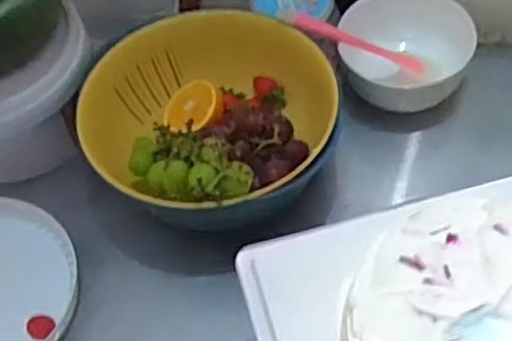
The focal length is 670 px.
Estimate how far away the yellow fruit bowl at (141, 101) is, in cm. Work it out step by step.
Edge pixels: (74, 119), (339, 119)
Real size ≈ 27.0 cm
Apparent size = 339 - 74 = 265 px
Distance = focal length · real size / apparent size = 670 · 27.0 / 265 = 68.3 cm
